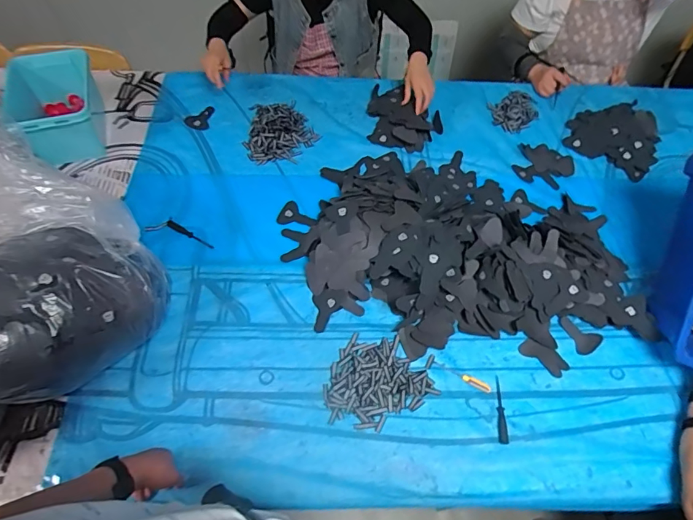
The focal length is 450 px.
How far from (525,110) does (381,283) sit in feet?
2.646

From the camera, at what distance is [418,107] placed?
1283 millimetres

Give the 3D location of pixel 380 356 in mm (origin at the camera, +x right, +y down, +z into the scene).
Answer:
(72, 201, 934)

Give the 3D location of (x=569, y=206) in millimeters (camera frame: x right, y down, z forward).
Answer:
(588, -141, 1172)

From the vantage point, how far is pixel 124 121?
1440 mm

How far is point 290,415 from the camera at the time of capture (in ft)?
2.885

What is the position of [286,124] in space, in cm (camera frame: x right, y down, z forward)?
(-18.1, -41.2, 136.0)

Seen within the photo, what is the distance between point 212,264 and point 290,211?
240mm

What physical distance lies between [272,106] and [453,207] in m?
0.713

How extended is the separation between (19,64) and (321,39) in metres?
0.988

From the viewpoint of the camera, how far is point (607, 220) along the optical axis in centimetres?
114.2

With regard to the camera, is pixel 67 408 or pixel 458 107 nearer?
pixel 67 408

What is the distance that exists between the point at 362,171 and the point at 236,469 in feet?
2.642

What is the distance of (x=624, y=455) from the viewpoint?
84.2 centimetres

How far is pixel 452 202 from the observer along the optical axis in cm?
107.1

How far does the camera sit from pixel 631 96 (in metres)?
1.418

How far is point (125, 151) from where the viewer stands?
136.2 centimetres

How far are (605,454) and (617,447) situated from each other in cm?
3.1

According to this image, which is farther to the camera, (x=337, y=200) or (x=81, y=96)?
(x=81, y=96)

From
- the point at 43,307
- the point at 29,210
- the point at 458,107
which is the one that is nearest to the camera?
the point at 43,307

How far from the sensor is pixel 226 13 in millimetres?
1766

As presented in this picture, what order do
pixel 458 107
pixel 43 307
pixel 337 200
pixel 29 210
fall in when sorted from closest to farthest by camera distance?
1. pixel 43 307
2. pixel 29 210
3. pixel 337 200
4. pixel 458 107

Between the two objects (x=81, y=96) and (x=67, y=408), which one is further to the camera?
(x=81, y=96)
